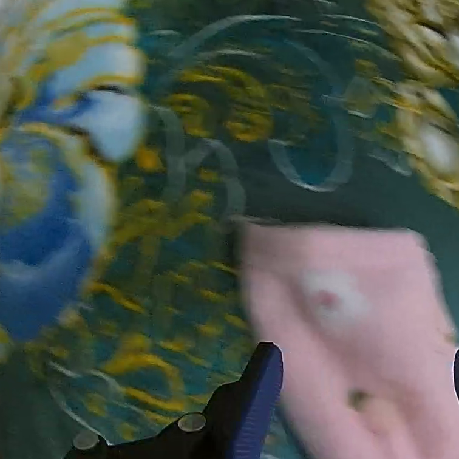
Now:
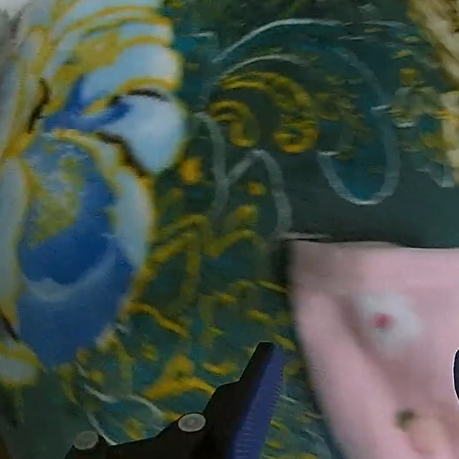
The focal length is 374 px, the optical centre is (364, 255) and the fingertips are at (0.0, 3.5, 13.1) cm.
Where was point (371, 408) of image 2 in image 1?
[320, 387]
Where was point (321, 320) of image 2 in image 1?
[270, 300]
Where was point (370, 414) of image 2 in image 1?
[319, 392]
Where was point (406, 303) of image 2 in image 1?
[351, 282]
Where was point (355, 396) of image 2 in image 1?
[303, 374]
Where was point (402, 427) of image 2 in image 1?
[355, 406]
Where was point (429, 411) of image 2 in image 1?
[380, 391]
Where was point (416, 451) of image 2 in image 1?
[370, 431]
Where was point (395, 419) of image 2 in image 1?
[347, 398]
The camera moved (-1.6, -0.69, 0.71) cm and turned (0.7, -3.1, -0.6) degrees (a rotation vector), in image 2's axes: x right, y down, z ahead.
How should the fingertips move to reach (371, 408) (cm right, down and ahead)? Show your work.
In image 1: (320, 387)
Lens distortion: too large to triangulate
Depth ≈ 17.7 cm
Right of the camera ≈ 0.4 cm
Down from the camera ≈ 7.7 cm
From the fingertips = (right, down, depth) − fingertips = (0.4, 7.7, 17.7) − (0.0, 3.5, 13.1) = (0.4, 4.2, 4.6) cm
If I closed now, would that point be between the fingertips? no
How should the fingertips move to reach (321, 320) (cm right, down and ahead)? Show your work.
In image 1: (270, 300)
Lens distortion: too large to triangulate
Depth ≈ 17.4 cm
Right of the camera = (x − centre x) × depth ÷ focal length = (321 − 364) × 17.4 ÷ 374 = -2.0 cm
Down from the camera = (y − centre y) × depth ÷ focal length = (320 − 255) × 17.4 ÷ 374 = 3.0 cm
From the fingertips = (right, down, depth) − fingertips = (-2.0, 3.0, 17.4) − (0.0, 3.5, 13.1) = (-2.0, -0.5, 4.3) cm
If I closed now, would that point be between the fingertips? no
